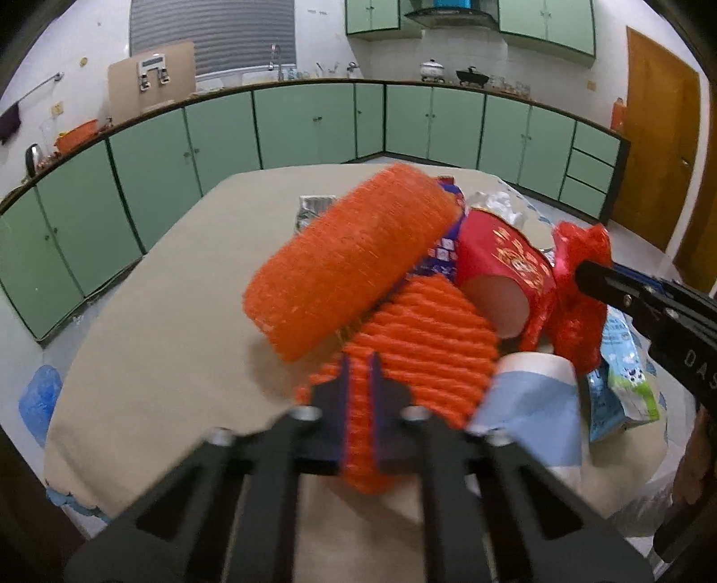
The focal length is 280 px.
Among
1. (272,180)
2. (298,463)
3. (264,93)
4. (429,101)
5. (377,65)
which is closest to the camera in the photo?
(298,463)

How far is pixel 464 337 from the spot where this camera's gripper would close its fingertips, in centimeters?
5.3

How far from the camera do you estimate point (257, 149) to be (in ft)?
4.76

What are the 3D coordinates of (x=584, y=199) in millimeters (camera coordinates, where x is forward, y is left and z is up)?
(1491, -1696, 719)

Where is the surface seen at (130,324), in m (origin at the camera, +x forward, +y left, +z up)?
(0.200, 0.229, -0.030)

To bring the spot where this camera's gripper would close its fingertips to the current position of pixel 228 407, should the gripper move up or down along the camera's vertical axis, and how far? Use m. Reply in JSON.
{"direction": "down", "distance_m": 0.037}

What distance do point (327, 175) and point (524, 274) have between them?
0.40 meters

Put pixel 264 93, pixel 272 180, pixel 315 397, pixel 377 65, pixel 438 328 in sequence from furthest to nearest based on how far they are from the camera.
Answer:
1. pixel 377 65
2. pixel 264 93
3. pixel 272 180
4. pixel 438 328
5. pixel 315 397

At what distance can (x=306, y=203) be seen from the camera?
251 mm

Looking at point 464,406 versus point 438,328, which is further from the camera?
point 438,328

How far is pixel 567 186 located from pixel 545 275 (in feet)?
7.10

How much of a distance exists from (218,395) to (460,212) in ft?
0.63

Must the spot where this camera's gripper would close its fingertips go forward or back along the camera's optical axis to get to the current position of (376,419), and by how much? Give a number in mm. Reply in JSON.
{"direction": "back", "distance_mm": 45}

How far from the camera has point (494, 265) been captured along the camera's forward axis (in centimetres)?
14.0

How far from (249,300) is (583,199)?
7.644ft

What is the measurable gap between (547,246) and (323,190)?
0.33m

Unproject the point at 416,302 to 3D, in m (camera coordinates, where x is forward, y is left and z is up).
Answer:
(0.140, -0.028, -0.004)

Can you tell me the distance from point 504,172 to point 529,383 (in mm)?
2282

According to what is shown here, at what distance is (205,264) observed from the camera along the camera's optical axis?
26.4 cm

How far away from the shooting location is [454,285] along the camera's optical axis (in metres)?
0.16

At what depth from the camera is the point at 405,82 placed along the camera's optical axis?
188.8 cm

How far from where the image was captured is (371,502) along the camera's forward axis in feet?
0.36

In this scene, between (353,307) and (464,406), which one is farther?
(353,307)

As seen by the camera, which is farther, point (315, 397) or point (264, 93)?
point (264, 93)

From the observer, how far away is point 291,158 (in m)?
1.68

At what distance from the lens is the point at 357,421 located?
4.01 inches

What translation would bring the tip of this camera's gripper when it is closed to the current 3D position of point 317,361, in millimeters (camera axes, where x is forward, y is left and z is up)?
(46, 29, -10)
